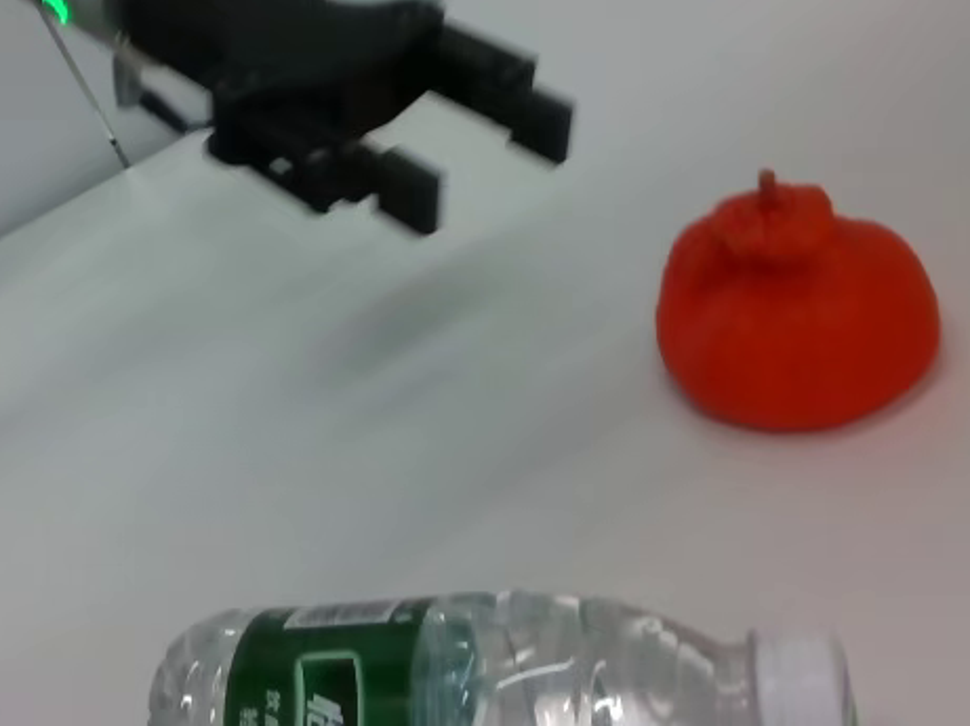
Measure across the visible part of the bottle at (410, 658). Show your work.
True size ≈ 17.4 cm
Opposite edges: (165, 658), (842, 658)
Size in pixels = 842 - 165 = 677 px
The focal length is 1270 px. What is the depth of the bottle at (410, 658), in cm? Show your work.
Depth = focal length × true size / size in pixels = 1270 × 17.4 / 677 = 32.6 cm
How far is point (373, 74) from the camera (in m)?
0.394
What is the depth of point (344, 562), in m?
0.449
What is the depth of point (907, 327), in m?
0.400
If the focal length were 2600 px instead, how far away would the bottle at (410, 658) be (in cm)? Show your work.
Depth = focal length × true size / size in pixels = 2600 × 17.4 / 677 = 66.8 cm
